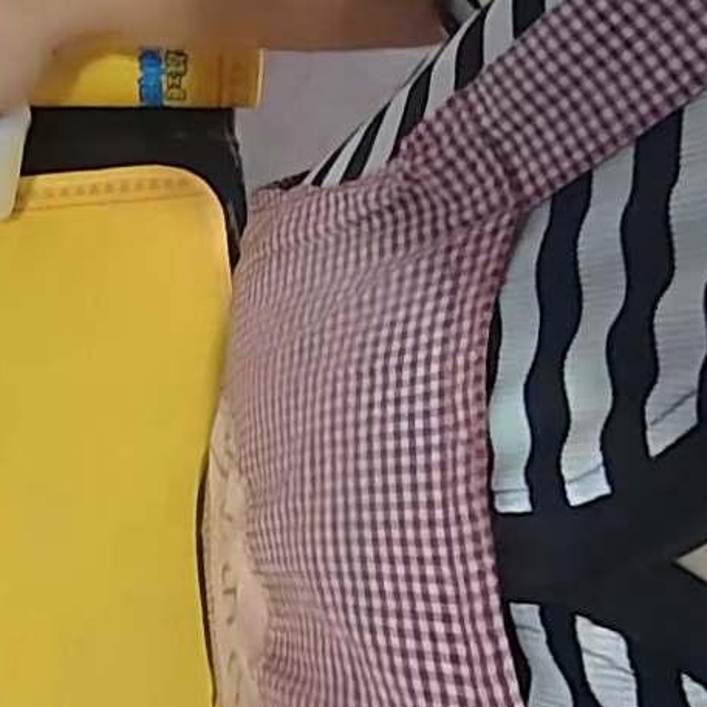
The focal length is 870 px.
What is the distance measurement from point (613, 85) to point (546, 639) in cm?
12.4

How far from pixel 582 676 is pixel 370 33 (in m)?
0.312

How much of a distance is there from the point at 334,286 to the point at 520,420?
0.237ft

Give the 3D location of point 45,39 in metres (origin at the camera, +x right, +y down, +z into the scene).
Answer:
(-0.153, -0.157, 0.398)

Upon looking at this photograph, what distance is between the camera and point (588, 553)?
20.2 cm

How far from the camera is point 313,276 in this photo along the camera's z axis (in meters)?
0.269

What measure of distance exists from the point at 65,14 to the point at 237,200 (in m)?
0.186

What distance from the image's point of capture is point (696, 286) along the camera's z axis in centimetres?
19.4

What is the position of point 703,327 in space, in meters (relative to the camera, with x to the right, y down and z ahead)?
(0.067, -0.007, 0.192)

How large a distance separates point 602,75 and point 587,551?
106mm

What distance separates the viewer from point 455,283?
230 mm

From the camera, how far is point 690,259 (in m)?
0.195

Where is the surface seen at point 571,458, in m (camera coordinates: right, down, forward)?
(0.045, 0.022, 0.207)

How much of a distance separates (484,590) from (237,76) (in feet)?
1.322

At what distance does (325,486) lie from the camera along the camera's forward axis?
0.249m

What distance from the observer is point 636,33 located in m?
0.205

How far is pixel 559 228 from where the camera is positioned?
216 mm

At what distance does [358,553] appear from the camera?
0.238 metres
